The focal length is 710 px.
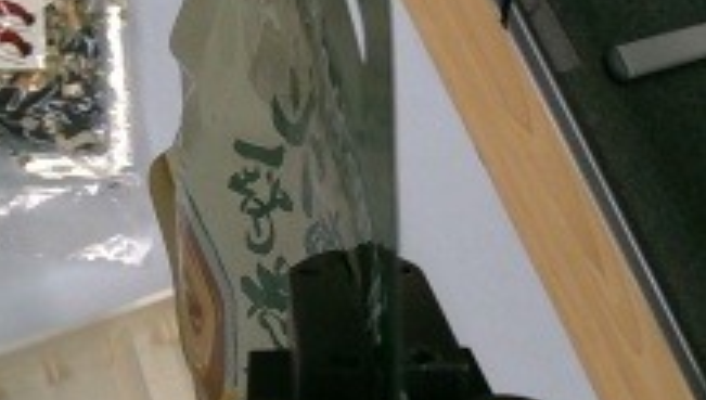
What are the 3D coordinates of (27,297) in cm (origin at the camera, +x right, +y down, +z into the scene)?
(-13.4, 4.0, 27.8)

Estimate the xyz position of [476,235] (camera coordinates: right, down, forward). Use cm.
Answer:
(6.3, 1.9, 37.4)

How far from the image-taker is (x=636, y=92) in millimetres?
1430

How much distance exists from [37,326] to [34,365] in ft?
0.091

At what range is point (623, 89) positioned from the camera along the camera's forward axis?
1.420 m

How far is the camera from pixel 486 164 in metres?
0.406

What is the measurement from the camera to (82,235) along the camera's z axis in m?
0.293

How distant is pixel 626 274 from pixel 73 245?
0.313 m

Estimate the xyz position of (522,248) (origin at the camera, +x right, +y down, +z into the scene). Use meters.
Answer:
(0.089, 0.027, 0.383)

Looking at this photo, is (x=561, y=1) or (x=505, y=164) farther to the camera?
(x=561, y=1)

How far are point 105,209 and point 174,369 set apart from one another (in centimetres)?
7.4

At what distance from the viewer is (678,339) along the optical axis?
1.281 m

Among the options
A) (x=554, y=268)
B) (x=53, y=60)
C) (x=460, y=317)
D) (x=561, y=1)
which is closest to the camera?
(x=53, y=60)

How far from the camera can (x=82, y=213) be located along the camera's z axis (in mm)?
291

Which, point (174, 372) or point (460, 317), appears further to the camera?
point (460, 317)

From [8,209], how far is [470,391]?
0.247 m

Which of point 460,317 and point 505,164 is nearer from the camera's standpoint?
point 460,317

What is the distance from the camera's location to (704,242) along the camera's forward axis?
4.512 ft

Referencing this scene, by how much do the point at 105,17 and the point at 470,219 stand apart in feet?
0.670

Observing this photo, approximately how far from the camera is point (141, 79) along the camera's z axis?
12.80 inches

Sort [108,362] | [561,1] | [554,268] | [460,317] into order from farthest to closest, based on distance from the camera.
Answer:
[561,1]
[554,268]
[460,317]
[108,362]

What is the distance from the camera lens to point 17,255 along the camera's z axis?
0.926 ft

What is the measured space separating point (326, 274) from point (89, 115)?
0.785 ft
